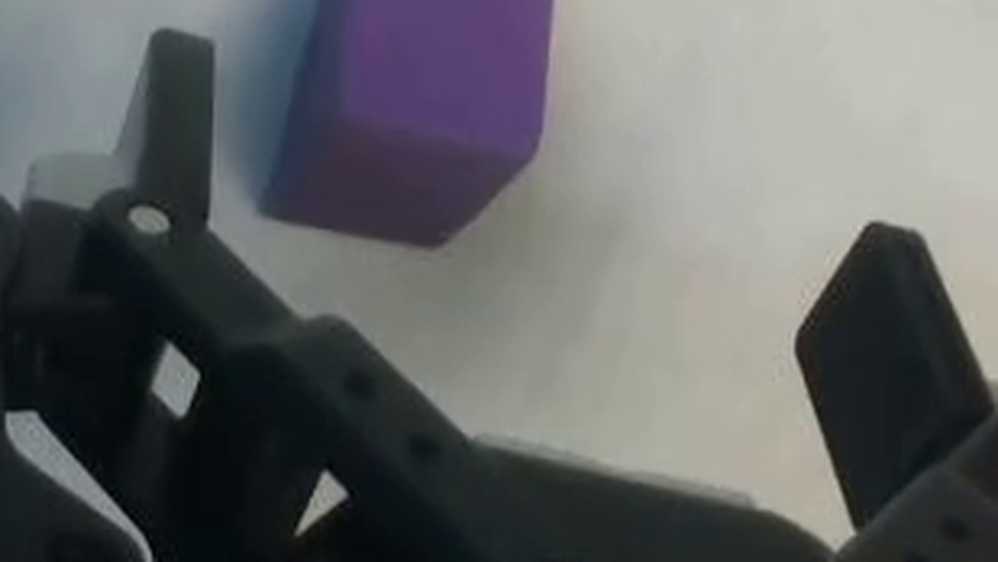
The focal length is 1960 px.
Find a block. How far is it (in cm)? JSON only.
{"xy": [415, 37], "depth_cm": 25.6}
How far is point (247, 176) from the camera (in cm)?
28.9
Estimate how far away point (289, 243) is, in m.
0.296
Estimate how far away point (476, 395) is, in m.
0.315
